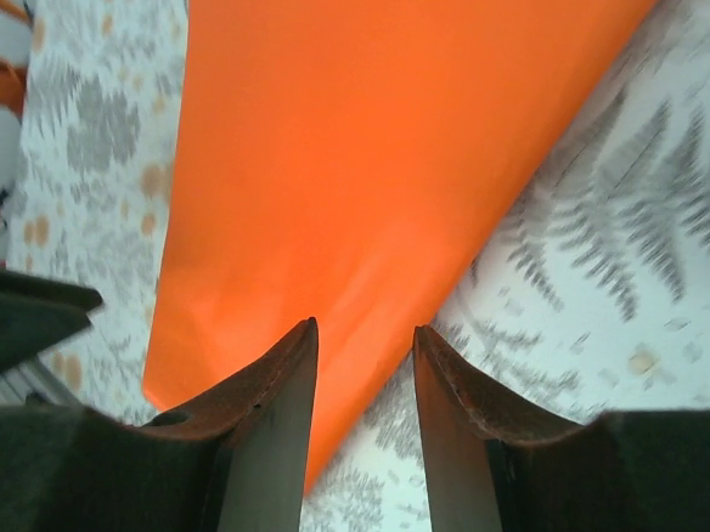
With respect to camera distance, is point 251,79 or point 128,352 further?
point 128,352

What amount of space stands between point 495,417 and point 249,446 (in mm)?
38

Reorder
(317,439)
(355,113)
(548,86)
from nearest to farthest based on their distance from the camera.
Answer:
(548,86), (355,113), (317,439)

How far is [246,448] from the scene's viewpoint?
63mm

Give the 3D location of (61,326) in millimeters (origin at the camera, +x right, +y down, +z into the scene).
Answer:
(-154, 32, 253)

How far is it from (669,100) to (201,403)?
0.212 meters

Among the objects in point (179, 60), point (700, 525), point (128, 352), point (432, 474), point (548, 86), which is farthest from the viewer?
point (128, 352)

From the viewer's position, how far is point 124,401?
1.486ft

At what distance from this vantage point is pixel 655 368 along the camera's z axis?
0.634 ft

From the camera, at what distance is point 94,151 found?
49.9 centimetres

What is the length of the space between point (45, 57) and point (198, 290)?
47.1cm

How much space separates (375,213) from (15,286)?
0.687 ft

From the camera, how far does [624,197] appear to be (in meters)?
0.202

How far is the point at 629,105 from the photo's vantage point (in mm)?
201

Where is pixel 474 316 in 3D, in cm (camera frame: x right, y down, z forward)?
(6.1, 2.6, 24.3)

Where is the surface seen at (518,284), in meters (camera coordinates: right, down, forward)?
(0.079, 0.009, 0.229)

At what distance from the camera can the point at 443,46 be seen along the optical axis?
0.204m

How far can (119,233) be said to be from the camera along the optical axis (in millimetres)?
465

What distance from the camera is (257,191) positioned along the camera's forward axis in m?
0.274

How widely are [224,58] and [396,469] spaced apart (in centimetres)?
25.9

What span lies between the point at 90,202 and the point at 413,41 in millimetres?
420

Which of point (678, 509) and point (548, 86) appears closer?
point (678, 509)
